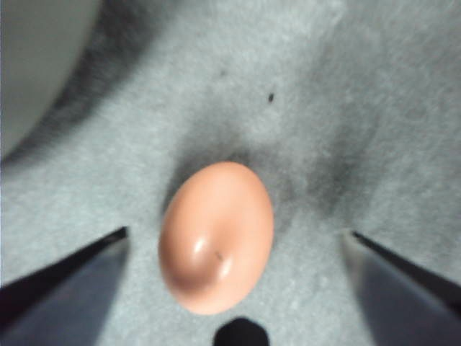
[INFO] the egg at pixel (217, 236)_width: 4.3cm
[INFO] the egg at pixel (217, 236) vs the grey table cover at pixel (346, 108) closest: the egg
